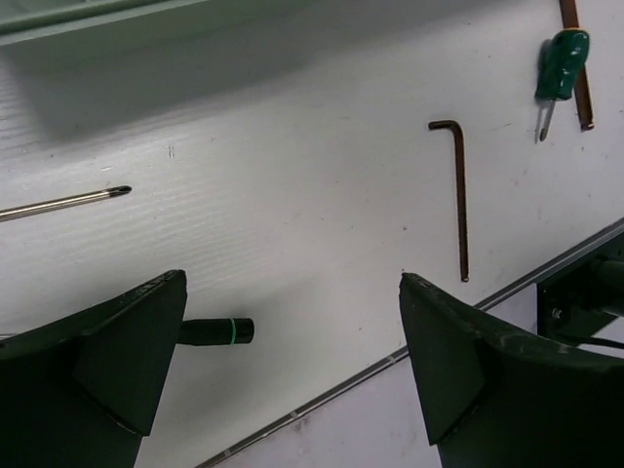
The reddish-brown bar at pixel (582, 97) — how far ahead of the fingertips along the approach axis?
1) 0.137 meters
2) 0.283 meters
2

my fingertips and the green-handled screwdriver at pixel (561, 68), less than 0.82 meters apart?
1) No
2) Yes
2

Compute the lateral displacement of the reddish-brown bar at pixel (582, 97) from the center of the fingertips.
1) left 0.293 meters
2) right 0.293 meters
2

how far left-right is the thin bare shaft at pixel (68, 202) relative to the hand
1) left 0.121 meters
2) right 0.121 meters
1

